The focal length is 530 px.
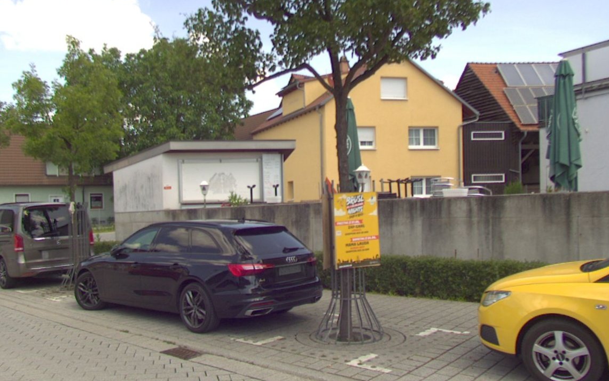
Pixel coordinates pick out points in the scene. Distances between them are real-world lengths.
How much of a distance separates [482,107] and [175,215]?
84.8ft

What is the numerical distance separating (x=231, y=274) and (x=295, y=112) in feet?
91.9

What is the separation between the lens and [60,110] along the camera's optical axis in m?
10.0

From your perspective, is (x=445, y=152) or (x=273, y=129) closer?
(x=445, y=152)

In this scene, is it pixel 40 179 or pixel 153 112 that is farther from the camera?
pixel 40 179

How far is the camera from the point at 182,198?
1537cm

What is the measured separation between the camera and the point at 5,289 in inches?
439

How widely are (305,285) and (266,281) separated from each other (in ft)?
1.96

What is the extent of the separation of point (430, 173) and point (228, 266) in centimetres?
2645

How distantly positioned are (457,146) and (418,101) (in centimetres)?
344

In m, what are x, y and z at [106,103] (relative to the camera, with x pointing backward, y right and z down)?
(-11.22, -4.28, -1.83)

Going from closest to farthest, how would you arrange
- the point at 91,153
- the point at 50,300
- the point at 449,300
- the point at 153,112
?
the point at 449,300 → the point at 50,300 → the point at 91,153 → the point at 153,112

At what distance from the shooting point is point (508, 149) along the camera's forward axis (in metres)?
32.8

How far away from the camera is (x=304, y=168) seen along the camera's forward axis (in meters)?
32.2

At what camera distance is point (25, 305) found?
9371 mm

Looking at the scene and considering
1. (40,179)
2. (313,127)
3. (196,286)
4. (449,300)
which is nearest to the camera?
(196,286)

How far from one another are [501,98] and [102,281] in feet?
102

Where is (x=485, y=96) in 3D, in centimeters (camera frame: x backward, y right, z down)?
(-3504, 1120, -568)

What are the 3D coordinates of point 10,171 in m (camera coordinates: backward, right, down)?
(-43.35, -25.08, -1.62)

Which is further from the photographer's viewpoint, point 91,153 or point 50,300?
point 91,153

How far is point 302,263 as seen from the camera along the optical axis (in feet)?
23.0

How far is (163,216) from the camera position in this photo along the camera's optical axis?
15.3 metres

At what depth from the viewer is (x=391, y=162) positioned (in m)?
30.9
